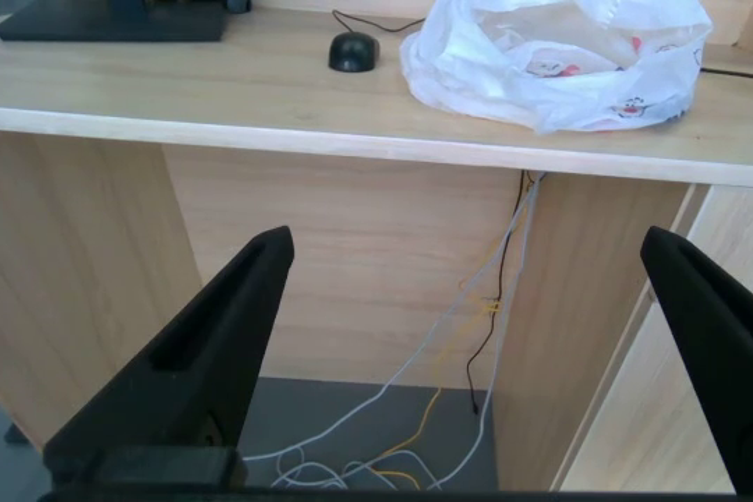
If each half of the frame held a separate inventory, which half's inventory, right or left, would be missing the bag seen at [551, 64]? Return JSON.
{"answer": "left"}
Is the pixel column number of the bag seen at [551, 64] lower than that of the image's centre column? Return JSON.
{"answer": "no"}
